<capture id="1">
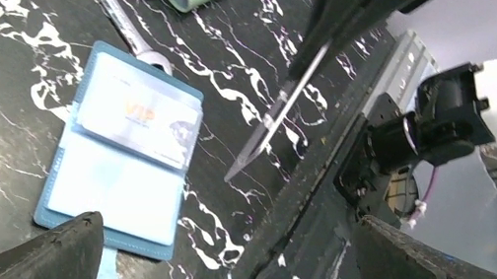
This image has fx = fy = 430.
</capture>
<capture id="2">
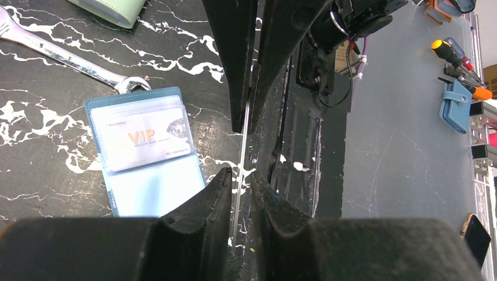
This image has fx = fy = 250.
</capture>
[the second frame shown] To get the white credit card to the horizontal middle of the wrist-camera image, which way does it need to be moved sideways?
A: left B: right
B
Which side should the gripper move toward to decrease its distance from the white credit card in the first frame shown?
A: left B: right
A
